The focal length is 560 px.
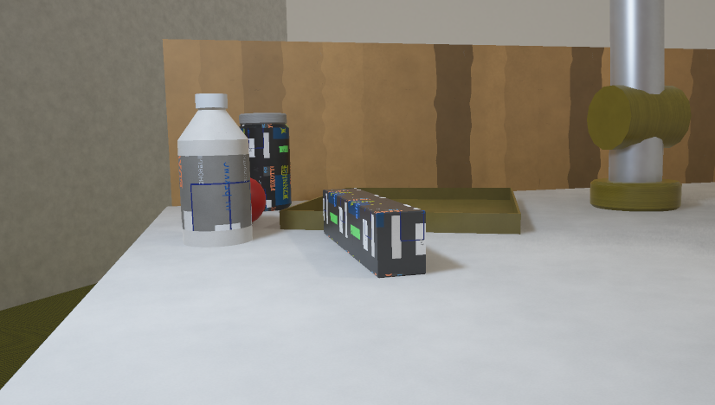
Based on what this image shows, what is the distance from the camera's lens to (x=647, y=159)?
0.706 metres

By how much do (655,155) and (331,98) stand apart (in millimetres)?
598

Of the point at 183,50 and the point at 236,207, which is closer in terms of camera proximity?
the point at 236,207

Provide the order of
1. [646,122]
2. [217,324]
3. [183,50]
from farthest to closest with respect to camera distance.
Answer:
[183,50], [646,122], [217,324]

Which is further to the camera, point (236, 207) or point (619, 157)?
point (619, 157)

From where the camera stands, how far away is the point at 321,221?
60.2cm

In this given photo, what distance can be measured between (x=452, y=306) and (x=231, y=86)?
834 mm

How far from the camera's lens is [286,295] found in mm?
354

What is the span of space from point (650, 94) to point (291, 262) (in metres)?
0.518

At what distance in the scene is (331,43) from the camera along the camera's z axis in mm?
1088

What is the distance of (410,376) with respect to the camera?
230 mm

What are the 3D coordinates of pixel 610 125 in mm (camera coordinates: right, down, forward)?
(323, -98, 715)

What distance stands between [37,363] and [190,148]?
0.288 m

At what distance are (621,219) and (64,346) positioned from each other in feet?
1.893

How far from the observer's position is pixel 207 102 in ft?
1.715

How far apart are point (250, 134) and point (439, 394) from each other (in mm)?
594

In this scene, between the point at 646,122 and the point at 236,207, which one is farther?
the point at 646,122

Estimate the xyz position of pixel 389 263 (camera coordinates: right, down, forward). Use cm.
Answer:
(2.3, 4.3, 39.3)

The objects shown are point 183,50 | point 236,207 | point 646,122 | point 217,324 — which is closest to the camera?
point 217,324

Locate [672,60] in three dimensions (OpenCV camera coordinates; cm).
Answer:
(71.0, -32.1, 126.5)

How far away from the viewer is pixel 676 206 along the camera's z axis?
2.294ft

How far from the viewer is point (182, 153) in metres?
0.520

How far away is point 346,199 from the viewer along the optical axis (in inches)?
18.81
